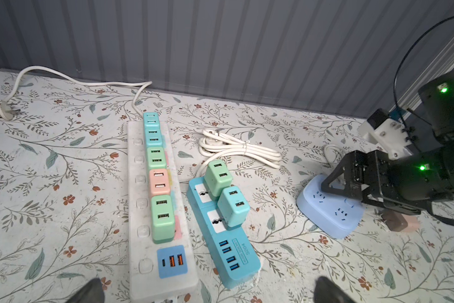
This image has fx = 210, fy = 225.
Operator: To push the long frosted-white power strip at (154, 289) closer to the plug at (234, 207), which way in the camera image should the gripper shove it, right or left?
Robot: right
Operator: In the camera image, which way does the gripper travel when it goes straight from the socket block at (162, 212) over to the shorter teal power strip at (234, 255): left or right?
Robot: right
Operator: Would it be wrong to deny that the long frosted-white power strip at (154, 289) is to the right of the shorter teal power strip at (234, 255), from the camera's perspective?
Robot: no
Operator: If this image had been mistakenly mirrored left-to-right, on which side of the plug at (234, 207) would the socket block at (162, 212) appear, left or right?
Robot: right
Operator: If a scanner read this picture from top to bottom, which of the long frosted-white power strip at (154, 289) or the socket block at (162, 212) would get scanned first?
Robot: the socket block
